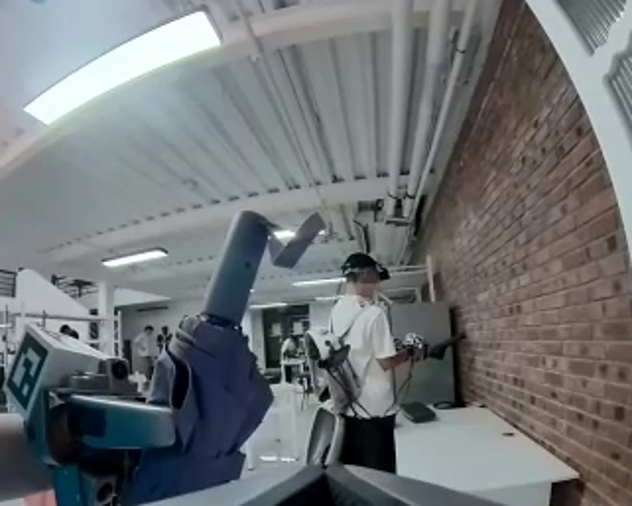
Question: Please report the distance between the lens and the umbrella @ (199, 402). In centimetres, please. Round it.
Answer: 18 centimetres

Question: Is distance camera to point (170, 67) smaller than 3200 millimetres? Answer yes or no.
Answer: Yes

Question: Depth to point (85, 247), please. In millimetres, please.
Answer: 3862 millimetres

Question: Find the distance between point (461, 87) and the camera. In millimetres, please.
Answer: 1556 millimetres

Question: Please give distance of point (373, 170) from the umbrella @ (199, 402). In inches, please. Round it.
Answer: 122 inches

